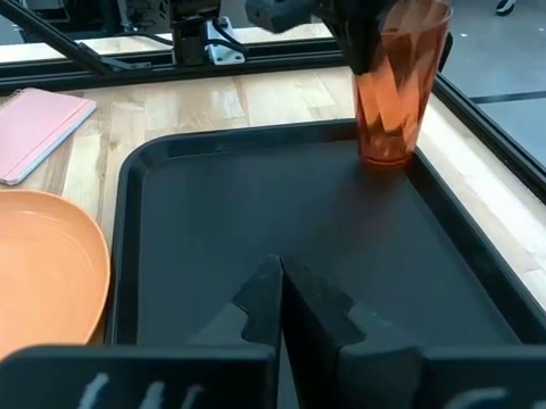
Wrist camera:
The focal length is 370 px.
[request] In the picture from the camera on the wrist, what's the up/down difference between the translucent orange-brown cup near column 398, row 84 and the gripper's direction line, in cm?
[reply] up: 4.1cm
[request] depth from camera for the translucent orange-brown cup near column 398, row 84
Answer in cm.
[reply] approximately 34.8cm
[request] The translucent orange-brown cup near column 398, row 84: left or right of the hand?
[reply] right
